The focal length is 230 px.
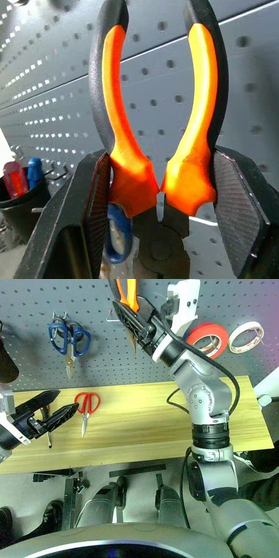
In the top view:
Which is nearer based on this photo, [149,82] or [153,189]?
[153,189]

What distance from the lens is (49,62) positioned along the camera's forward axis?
26.6 cm

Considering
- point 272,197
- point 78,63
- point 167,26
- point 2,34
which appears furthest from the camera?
point 2,34

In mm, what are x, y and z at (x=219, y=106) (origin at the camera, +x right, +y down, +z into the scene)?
(29, -12, 83)

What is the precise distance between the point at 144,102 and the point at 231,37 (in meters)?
0.081

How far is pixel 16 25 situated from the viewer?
293 millimetres

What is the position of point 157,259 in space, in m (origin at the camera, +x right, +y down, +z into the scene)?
(0.006, 0.044, 0.084)

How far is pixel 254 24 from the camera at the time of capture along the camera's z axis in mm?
114

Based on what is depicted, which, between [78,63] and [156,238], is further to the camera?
[78,63]

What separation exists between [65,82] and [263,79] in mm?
204

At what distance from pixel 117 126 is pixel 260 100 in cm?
8.8

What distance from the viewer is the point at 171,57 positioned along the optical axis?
0.506ft

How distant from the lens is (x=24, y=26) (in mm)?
277

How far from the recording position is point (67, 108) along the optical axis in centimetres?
27.9

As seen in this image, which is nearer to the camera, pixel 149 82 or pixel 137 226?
pixel 137 226

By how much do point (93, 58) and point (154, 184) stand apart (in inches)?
2.02

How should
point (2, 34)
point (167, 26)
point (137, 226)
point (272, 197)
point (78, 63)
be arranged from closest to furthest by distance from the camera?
point (272, 197), point (137, 226), point (167, 26), point (78, 63), point (2, 34)

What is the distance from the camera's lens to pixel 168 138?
0.598 ft

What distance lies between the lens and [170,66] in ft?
0.522

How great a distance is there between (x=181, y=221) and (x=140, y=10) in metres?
0.138

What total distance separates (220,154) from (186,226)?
0.096 ft

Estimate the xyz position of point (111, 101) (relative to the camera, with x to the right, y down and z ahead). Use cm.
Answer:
(-1.0, -1.4, 8.3)

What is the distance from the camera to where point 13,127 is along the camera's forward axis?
475 millimetres
